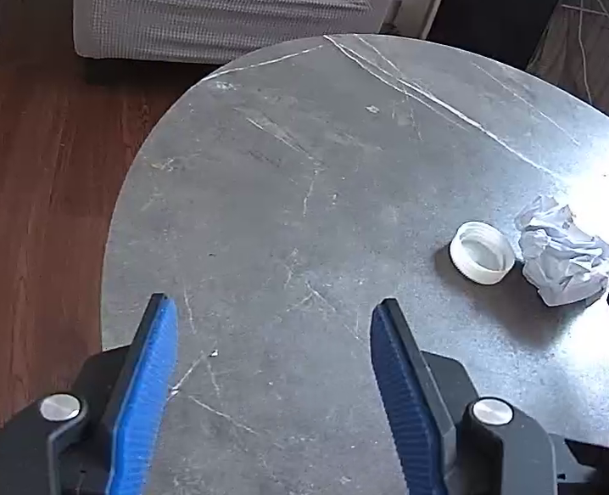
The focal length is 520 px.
Of the pair the spot at (x=47, y=132) and the spot at (x=567, y=446), the one farther out is the spot at (x=47, y=132).
The spot at (x=246, y=70) sits deeper in the scene than the paper ball near (x=561, y=248), by 8.0 cm.
The real-world distance between the spot at (x=572, y=282) and the paper ball near (x=561, y=248) is approximately 1.6 cm.
A straight line from the spot at (x=567, y=446) to the spot at (x=555, y=309) would be 16.9 cm long.
